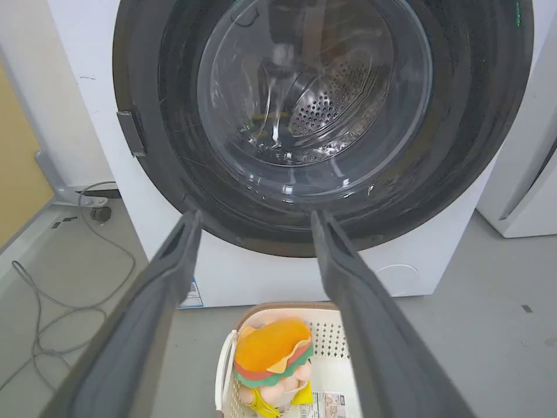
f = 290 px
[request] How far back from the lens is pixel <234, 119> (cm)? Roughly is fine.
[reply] The depth is 41 cm.
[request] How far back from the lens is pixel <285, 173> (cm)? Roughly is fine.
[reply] It's roughly 48 cm from the lens.
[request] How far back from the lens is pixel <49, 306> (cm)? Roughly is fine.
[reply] I'd say 71 cm.
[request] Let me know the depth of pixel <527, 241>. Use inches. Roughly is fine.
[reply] 32 in.
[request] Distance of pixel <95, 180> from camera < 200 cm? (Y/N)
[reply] Y
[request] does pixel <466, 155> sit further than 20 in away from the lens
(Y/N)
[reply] N
